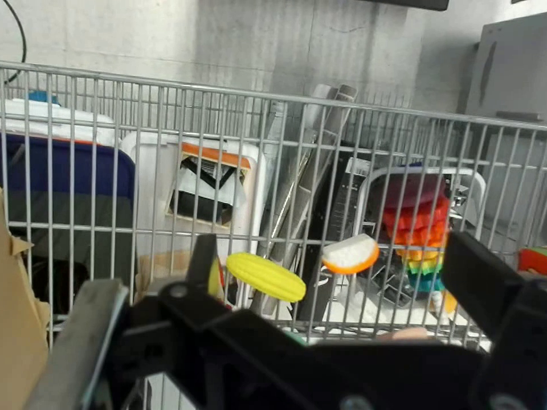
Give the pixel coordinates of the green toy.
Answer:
[296,337]

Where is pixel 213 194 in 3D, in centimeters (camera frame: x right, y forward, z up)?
(-11.4, 78.6, 2.0)

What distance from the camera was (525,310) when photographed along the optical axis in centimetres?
10.1

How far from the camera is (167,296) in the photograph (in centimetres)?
11.0

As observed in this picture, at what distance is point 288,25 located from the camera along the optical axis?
41.88 inches

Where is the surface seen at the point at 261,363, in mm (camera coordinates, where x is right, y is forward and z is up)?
(-2, 81, -31)

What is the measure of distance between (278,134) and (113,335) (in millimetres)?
913

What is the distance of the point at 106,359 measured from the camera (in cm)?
8.9

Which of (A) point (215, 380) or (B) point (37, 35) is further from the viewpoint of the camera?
(B) point (37, 35)

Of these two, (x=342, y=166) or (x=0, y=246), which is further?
(x=342, y=166)

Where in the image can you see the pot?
(404, 333)

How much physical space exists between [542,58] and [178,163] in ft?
2.650

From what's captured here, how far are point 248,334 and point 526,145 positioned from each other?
1009 mm

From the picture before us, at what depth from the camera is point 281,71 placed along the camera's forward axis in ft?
3.557

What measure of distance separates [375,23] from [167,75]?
555 millimetres

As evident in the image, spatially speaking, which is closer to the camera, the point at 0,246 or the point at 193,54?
the point at 0,246

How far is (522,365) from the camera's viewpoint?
3.18 inches

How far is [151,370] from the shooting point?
114 mm

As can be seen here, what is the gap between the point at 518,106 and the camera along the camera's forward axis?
97.4cm
